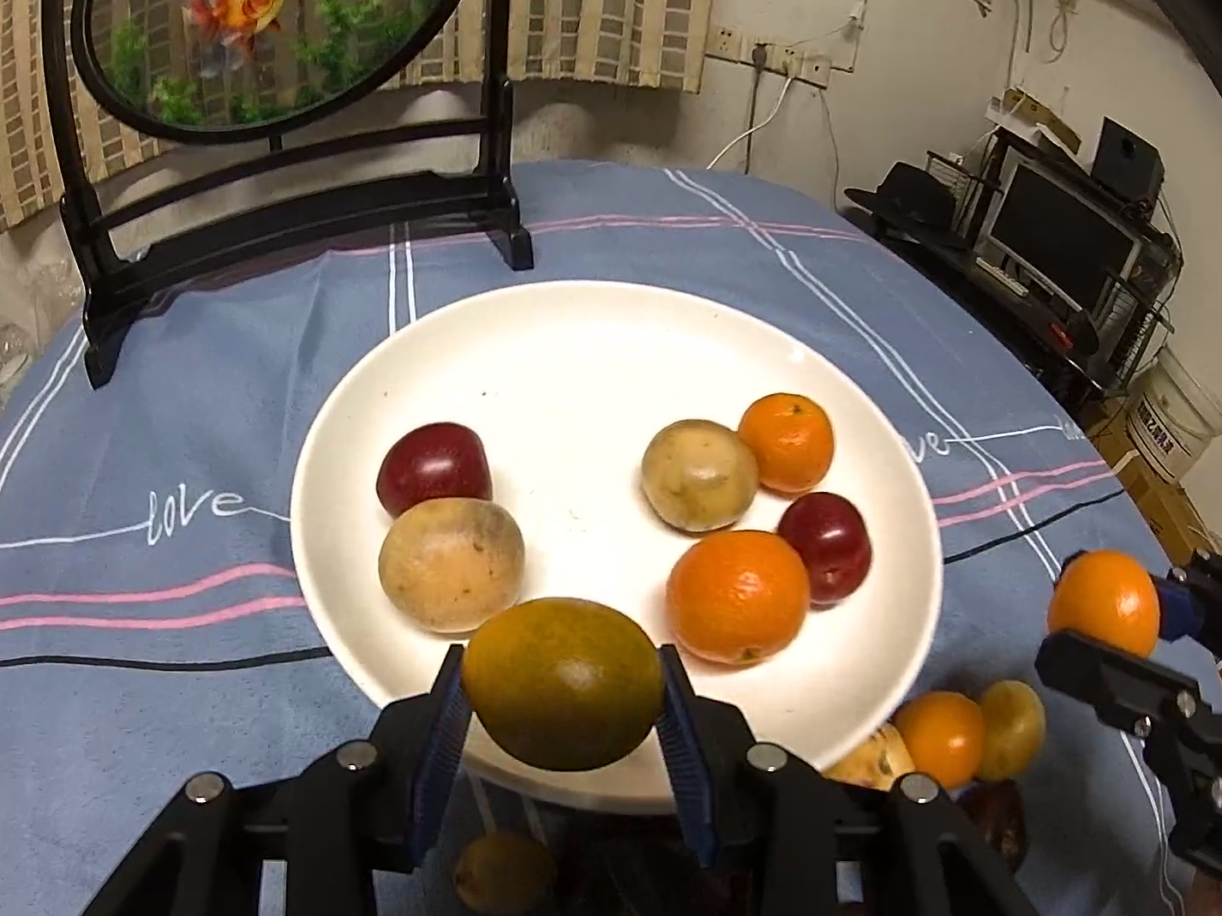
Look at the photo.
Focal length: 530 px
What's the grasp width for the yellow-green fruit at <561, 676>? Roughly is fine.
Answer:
About 4 cm.
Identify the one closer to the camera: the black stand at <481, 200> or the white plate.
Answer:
The white plate.
